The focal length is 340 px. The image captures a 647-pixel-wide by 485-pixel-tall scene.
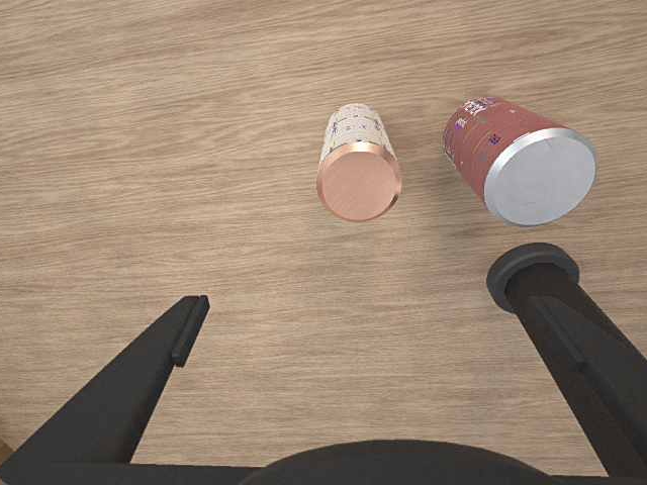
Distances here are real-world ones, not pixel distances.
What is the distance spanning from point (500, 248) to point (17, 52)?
19.98 inches

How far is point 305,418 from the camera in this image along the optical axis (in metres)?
0.57

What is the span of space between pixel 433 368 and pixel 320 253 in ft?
0.81

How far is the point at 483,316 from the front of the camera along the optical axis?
1.426ft

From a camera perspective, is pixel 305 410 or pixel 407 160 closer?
pixel 407 160

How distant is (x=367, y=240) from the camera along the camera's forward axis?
0.39 metres

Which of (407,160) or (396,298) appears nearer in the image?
(407,160)

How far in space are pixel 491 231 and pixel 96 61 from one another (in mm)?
418

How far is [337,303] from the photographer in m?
0.44

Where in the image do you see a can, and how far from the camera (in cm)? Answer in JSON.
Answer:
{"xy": [357, 166], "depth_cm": 20.4}

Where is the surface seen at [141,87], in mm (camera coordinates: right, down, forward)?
(-168, -143, 314)

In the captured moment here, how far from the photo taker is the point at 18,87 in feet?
1.05

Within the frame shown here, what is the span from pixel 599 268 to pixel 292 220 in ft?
1.13

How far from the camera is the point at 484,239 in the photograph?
1.239ft

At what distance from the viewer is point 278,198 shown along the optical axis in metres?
0.36

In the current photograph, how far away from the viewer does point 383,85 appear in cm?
30.3

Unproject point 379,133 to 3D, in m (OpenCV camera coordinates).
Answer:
(0.038, -0.072, 0.231)
